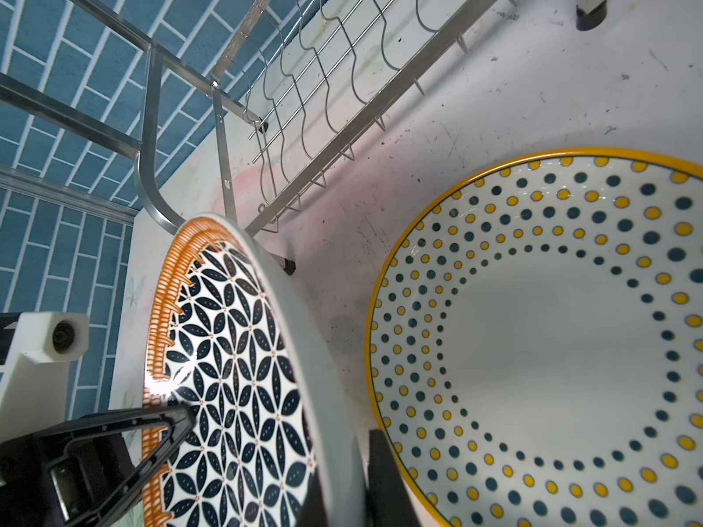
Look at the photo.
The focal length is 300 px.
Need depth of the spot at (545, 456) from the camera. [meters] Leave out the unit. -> 0.165
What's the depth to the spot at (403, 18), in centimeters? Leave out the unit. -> 31.7
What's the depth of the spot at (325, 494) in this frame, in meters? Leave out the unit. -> 0.059
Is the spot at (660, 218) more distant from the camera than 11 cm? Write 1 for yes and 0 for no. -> 1
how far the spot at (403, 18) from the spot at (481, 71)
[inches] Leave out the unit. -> 4.9
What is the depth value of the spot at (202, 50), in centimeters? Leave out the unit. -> 49.2
